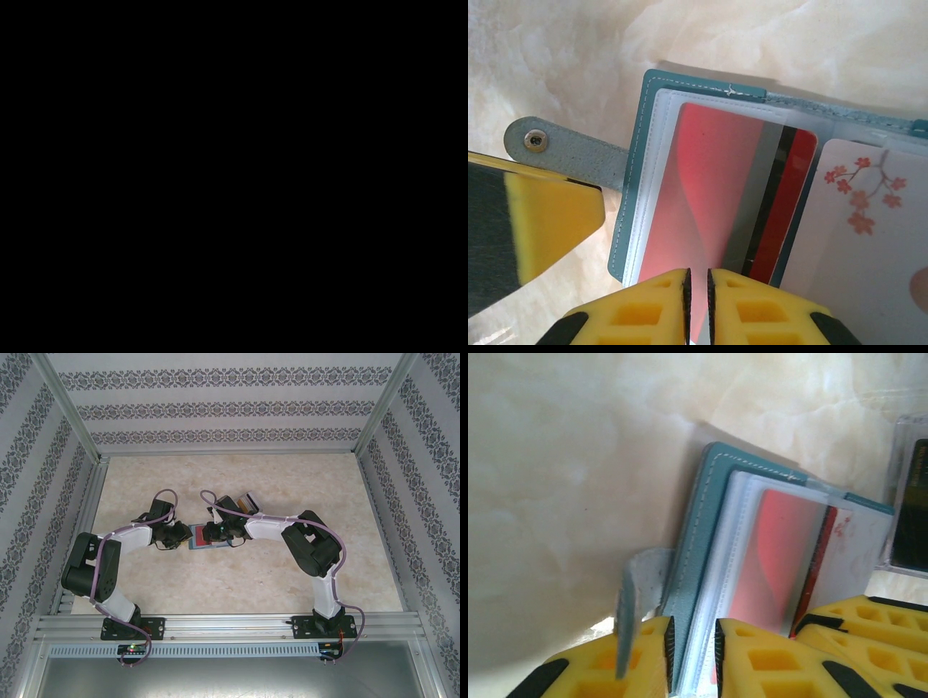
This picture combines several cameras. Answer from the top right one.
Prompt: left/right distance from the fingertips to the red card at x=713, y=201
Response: Centering the tool tip on the red card at x=713, y=201 calls for a sideways translation of 0.5 centimeters right.

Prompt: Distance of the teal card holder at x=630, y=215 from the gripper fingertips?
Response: The straight-line distance between the gripper tips and the teal card holder at x=630, y=215 is 5.3 centimeters.

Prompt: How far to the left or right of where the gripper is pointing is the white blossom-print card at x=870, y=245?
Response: The off-center distance of the white blossom-print card at x=870, y=245 from the gripper centerline is 4.4 centimeters right.

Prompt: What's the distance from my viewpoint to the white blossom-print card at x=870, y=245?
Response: The range from the camera to the white blossom-print card at x=870, y=245 is 7.3 centimeters.

